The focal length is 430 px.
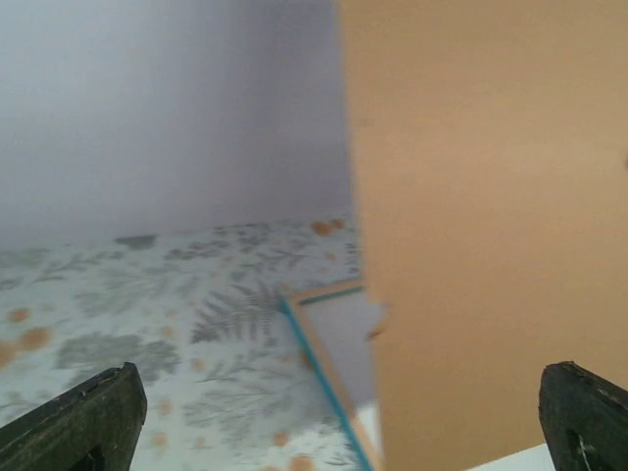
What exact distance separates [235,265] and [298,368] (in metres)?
0.19

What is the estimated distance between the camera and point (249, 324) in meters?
0.59

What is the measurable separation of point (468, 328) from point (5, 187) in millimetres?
515

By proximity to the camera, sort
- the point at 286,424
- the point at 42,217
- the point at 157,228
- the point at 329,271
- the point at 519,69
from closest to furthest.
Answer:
the point at 519,69 → the point at 286,424 → the point at 42,217 → the point at 157,228 → the point at 329,271

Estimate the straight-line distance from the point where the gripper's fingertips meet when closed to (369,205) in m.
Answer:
0.21

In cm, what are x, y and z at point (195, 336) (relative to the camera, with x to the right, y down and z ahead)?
(-15.1, 12.9, 54.9)

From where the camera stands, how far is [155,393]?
1.585ft

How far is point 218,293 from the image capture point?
60.6cm

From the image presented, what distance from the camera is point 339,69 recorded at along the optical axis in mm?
571

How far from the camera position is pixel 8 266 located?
540mm

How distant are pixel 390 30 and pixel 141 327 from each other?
17.55 inches

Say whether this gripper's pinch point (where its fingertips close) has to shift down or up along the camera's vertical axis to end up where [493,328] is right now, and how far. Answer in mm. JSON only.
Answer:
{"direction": "down", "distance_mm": 42}

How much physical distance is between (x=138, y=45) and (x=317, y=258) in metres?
0.41

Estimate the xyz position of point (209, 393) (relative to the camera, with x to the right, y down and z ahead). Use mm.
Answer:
(-122, 185, 501)

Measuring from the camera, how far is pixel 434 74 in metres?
0.29

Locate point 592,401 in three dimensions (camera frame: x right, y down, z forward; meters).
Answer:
(0.049, 0.029, 0.073)

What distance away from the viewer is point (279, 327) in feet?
1.96

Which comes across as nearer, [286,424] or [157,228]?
[286,424]

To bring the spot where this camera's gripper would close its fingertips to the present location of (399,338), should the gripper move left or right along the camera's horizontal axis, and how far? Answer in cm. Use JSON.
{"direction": "right", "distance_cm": 5.9}

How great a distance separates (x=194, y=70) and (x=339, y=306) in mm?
384

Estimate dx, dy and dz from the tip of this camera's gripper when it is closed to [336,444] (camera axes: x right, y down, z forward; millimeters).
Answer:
(21, 214, 406)

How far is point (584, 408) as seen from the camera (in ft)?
0.25

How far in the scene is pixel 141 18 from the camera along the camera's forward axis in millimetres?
422

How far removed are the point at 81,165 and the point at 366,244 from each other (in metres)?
0.39

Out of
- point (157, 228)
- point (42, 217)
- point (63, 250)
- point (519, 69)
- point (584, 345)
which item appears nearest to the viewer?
point (519, 69)

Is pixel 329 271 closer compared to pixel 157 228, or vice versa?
pixel 157 228

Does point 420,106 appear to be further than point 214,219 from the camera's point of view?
No
